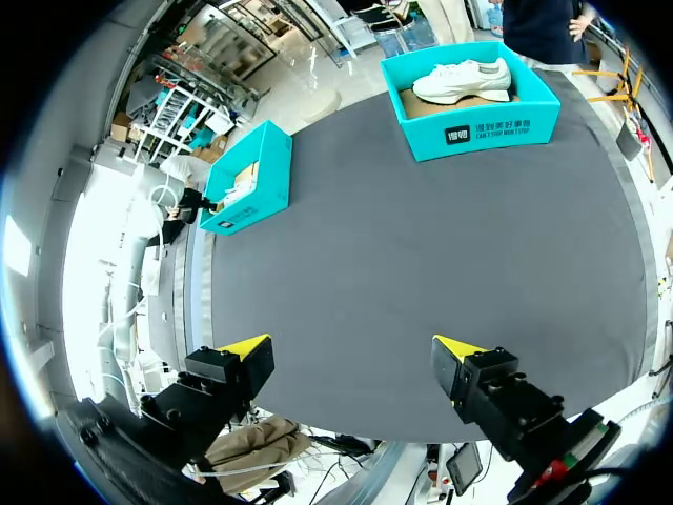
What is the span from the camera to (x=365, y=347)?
46.5 centimetres

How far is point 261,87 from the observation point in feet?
9.306

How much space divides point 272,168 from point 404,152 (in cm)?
38.7

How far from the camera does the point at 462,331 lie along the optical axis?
1.242 ft

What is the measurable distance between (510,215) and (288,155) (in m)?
0.688

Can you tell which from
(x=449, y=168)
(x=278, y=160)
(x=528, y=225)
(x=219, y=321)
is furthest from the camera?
(x=219, y=321)

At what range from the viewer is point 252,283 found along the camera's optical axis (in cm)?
67.6

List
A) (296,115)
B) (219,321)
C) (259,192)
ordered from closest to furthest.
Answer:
(259,192), (219,321), (296,115)

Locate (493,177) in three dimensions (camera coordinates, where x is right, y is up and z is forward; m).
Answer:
(0.308, 0.179, 0.390)

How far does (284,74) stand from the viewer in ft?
8.556

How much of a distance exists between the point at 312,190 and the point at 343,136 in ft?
0.652

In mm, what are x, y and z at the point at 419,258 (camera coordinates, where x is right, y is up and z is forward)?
(137, 1, 445)

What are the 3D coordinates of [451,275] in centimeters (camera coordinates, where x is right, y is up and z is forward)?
(19.6, -3.2, 40.8)

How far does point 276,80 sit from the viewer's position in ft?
8.768

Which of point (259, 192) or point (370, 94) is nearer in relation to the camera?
point (259, 192)

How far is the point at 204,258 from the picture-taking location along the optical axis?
893 millimetres

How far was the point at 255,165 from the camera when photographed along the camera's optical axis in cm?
79.3

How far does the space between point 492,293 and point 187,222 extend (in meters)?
0.882

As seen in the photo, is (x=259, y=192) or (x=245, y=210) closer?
(x=259, y=192)

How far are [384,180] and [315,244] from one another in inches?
9.45

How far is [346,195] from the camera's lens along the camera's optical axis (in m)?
0.557

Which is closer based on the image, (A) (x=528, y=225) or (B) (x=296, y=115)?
(A) (x=528, y=225)

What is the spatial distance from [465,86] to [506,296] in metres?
0.514
